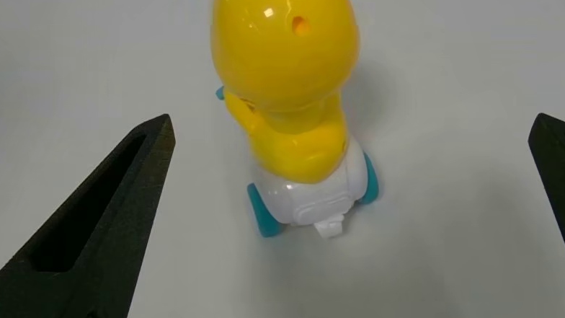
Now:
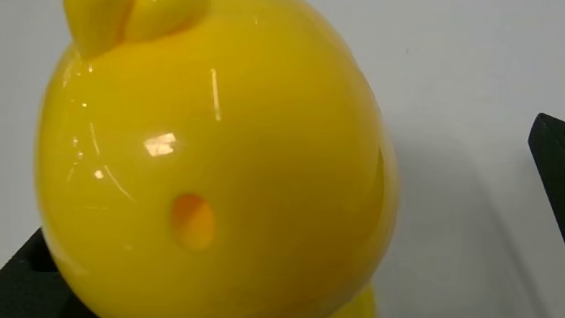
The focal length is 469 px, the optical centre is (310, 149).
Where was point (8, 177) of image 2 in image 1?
[71, 101]
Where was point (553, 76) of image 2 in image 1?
[456, 27]
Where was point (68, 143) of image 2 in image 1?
[236, 11]
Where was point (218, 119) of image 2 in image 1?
[295, 1]
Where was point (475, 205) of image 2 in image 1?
[404, 106]
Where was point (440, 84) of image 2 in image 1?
[382, 32]
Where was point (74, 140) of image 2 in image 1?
[239, 9]
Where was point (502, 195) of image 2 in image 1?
[422, 99]
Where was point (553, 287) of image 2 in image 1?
[451, 149]
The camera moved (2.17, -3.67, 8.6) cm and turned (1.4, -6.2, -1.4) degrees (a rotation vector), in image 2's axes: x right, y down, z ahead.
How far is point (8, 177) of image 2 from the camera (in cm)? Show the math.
Same point in image 1: (71, 101)
Lens distortion: small
With the camera's turn undone = (71, 101) rotated by (-1.4, 6.2, 1.4) degrees = (133, 110)
Disparity in x = 133 - 8 = 125 px
Pixels from centre = 133 - 310 = -177 px
Depth = (focal length × move right - pixels from centre × move ahead) / disparity = (469 × 2.17 - (-177) × 8.6) / 125 = (1017.73 - (-1522.2)) / 125 = 2539.93 / 125 = 20.3 cm
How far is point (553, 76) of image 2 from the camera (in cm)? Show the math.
Same point in image 1: (456, 27)
Lens distortion: small
With the camera's turn undone = (456, 27) rotated by (-1.4, 6.2, 1.4) degrees = (516, 39)
Disparity in x = 516 - 553 = -37 px
Pixels from centre = 516 - 310 = 206 px
Depth = (focal length × move right - pixels from centre × move ahead) / disparity = (469 × 2.17 - 206 × 8.6) / (-37) = (1017.73 - 1771.6) / (-37) = -753.87 / (-37) = 20.4 cm
